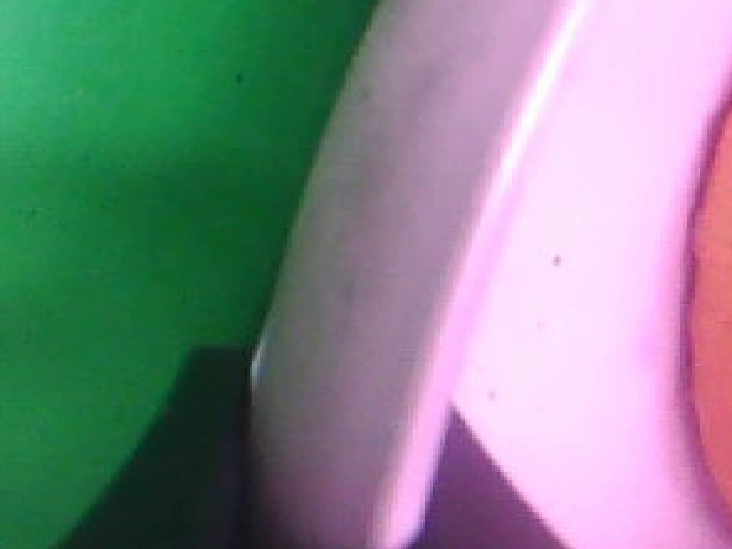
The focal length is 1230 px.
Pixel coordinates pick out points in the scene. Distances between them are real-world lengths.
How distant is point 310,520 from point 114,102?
0.382 ft

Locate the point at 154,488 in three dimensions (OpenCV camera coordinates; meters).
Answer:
(-0.015, 0.015, 0.091)

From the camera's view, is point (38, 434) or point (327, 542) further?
point (38, 434)

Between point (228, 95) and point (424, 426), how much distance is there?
12.9 centimetres

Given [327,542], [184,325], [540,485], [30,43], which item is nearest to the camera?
[327,542]

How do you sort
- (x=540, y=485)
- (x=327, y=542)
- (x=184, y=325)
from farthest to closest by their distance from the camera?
1. (x=184, y=325)
2. (x=540, y=485)
3. (x=327, y=542)

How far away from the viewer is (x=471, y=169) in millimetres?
81

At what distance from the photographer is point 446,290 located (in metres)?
0.081

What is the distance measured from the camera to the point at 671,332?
15.7 cm

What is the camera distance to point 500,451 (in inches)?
5.50

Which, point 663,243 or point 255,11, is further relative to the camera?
point 255,11

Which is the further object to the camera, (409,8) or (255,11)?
(255,11)

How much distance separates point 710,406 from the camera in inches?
6.19

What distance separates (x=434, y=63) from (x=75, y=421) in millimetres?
136

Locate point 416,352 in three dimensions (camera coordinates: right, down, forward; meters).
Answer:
(0.003, 0.005, 0.082)

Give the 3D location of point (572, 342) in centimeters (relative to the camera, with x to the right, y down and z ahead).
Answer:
(2.4, 0.8, 14.7)

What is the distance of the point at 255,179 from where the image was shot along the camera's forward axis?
0.697 ft

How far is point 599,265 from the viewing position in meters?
0.147

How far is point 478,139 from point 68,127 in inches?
4.65

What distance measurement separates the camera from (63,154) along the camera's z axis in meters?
0.187

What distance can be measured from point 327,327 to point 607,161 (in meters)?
0.066

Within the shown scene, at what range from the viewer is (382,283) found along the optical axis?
0.084 m
